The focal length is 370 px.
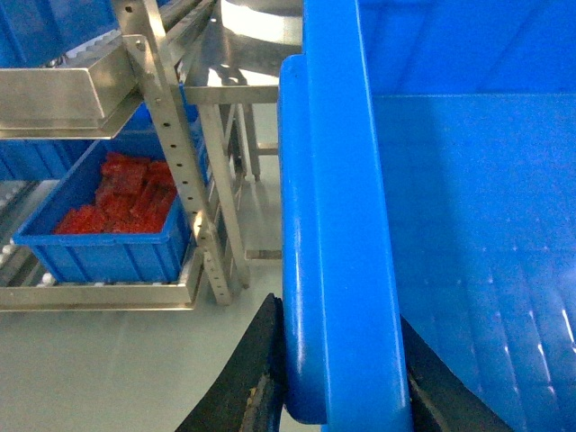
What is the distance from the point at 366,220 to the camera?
7.3 centimetres

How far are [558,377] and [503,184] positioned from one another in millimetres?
129

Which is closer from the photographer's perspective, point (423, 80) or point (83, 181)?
point (423, 80)

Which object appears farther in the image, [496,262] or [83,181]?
[83,181]

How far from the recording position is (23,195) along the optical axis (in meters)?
1.191

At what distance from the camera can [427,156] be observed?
270 mm

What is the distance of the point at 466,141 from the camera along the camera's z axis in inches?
10.71

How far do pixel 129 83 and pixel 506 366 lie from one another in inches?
23.88

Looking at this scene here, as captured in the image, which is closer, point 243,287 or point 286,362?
point 286,362

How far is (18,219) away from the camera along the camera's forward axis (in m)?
1.129

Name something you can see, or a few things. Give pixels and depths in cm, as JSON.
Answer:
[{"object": "silver perforated metal shelf", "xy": [180, 180], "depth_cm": 79.6}]

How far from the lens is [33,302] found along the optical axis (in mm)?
895

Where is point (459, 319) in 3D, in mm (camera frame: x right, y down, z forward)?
(101, 60, 224)

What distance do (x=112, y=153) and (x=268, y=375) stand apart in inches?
48.11

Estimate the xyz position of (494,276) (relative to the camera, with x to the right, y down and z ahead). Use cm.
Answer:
(12.9, 3.5, 23.6)

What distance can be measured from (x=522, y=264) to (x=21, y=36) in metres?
0.707

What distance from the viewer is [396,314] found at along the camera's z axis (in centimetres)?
6.9

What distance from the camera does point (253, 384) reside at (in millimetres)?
66
